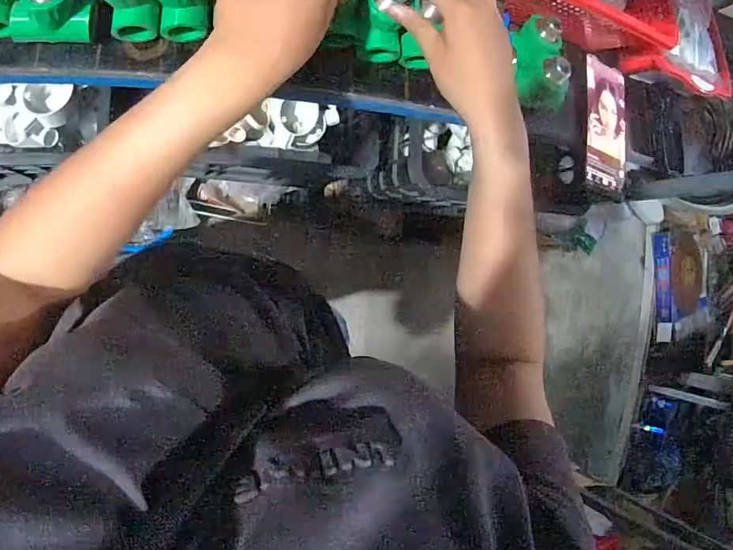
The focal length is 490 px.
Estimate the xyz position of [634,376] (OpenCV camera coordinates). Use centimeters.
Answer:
(127.1, 48.7, 196.5)

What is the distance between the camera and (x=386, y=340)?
1444mm

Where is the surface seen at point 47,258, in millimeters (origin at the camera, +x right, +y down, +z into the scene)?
(-179, -6, 232)

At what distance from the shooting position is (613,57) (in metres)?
0.48

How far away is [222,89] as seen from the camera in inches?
9.42

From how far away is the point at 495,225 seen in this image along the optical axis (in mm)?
342

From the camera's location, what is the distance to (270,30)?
23.8 centimetres

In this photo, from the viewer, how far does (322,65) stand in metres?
0.36

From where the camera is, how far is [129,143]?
235 mm

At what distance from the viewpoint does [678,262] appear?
1.86 m

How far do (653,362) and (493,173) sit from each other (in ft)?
7.20

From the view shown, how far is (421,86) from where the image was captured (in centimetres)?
39.4

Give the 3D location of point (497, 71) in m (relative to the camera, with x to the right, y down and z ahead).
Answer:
(0.095, -0.131, 0.298)

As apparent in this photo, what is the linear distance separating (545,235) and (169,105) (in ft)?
3.15
